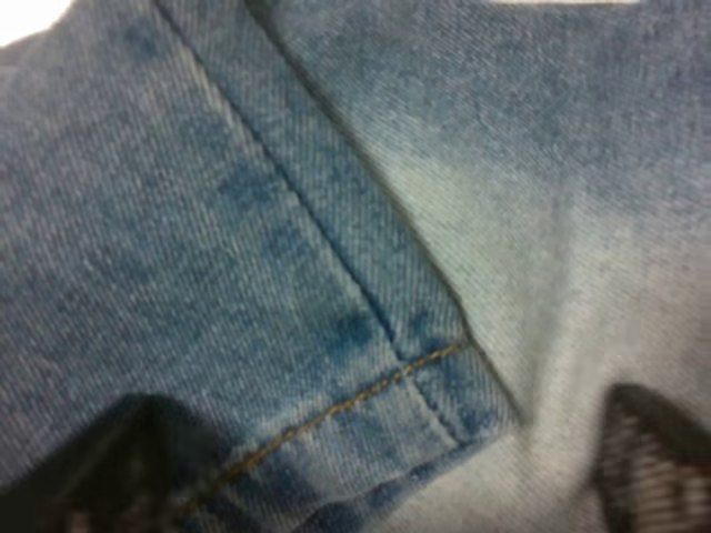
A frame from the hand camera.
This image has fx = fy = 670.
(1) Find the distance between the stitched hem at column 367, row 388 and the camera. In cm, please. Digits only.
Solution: 10.9
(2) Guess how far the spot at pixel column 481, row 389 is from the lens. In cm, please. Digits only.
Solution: 11.1
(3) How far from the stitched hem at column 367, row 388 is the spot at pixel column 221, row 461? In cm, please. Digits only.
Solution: 2.6
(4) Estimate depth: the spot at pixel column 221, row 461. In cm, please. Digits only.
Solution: 10.9
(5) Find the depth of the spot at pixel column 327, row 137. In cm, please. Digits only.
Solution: 10.8
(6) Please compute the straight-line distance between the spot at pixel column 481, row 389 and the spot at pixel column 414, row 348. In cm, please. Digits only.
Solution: 1.3
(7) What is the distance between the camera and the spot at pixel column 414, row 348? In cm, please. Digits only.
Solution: 10.9
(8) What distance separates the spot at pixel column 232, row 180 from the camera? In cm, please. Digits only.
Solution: 10.6
